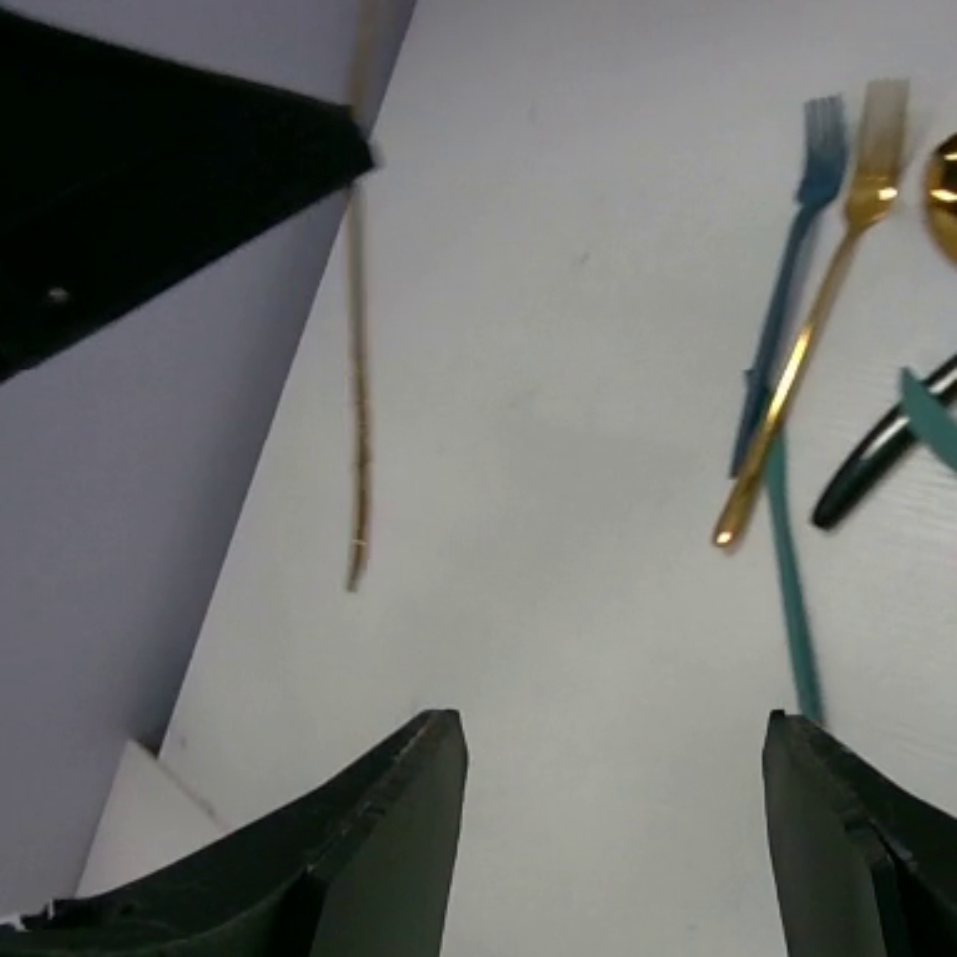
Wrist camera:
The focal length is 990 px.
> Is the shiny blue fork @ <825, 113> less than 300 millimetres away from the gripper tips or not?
no
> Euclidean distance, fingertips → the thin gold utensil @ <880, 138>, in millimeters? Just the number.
378
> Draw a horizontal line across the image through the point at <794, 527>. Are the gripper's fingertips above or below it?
below
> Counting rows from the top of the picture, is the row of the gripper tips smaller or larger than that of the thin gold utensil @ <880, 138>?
larger
